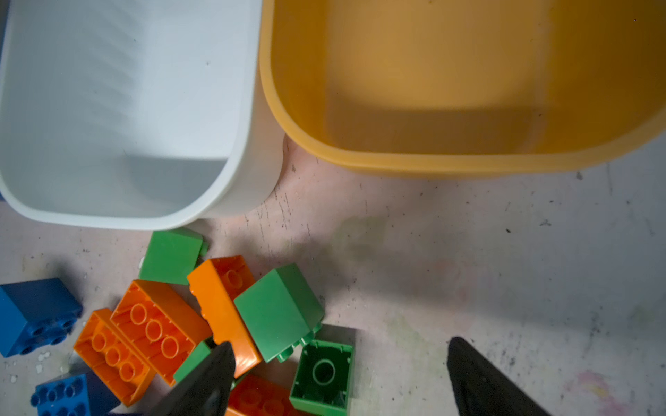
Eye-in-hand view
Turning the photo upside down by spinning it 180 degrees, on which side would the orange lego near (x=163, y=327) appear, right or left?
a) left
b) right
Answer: b
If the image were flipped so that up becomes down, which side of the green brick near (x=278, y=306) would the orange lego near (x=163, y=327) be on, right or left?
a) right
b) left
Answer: b
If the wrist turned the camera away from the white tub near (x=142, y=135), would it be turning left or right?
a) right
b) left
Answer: a
